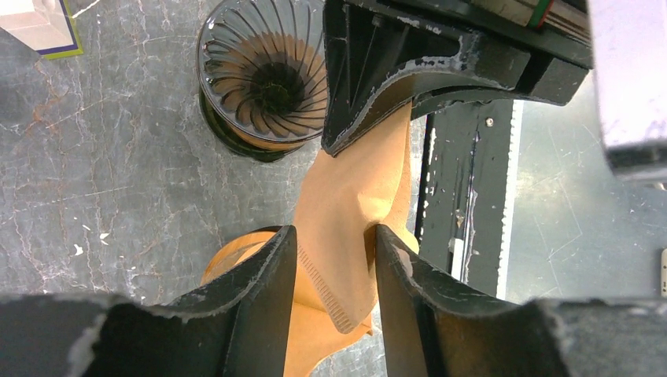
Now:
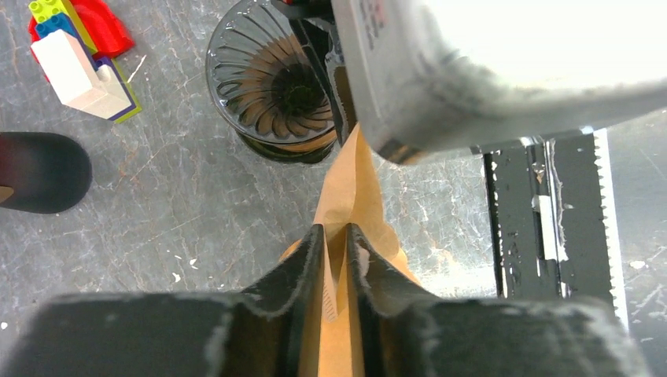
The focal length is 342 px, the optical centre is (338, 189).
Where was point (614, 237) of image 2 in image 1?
[503, 284]
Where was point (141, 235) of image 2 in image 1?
[43, 193]
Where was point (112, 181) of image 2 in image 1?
[19, 122]
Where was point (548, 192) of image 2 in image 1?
[463, 237]
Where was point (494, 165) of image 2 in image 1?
[426, 203]
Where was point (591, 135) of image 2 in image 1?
[504, 196]
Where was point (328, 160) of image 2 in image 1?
[280, 163]
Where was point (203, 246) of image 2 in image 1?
[121, 221]
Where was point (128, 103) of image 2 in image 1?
[70, 41]
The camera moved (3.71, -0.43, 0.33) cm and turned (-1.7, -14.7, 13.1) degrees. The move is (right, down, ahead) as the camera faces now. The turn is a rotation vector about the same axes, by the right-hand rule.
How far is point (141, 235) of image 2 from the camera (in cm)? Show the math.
In image 1: (43, 193)
Lens distortion: small
Without the rotation = (43, 193) rotated by (1.7, 14.7, -13.1) degrees = (176, 230)
Parallax in x = 176 - 141 = 35 px
Pixels from centre = 176 - 338 = -162 px
Depth = (focal length * move right - pixels from centre * move ahead) / parallax = (342 * 3.71 - (-162) * 0.33) / 35 = (1268.82 - (-53.46)) / 35 = 1322.28 / 35 = 37.8 cm
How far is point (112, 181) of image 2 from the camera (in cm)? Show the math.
In image 1: (19, 122)
Lens distortion: small
Without the rotation = (19, 122) rotated by (1.7, 14.7, -13.1) degrees = (146, 177)
Parallax in x = 146 - 112 = 34 px
Pixels from centre = 146 - 338 = -192 px
Depth = (focal length * move right - pixels from centre * move ahead) / parallax = (342 * 3.71 - (-192) * 0.33) / 34 = (1268.82 - (-63.36)) / 34 = 1332.18 / 34 = 39.2 cm
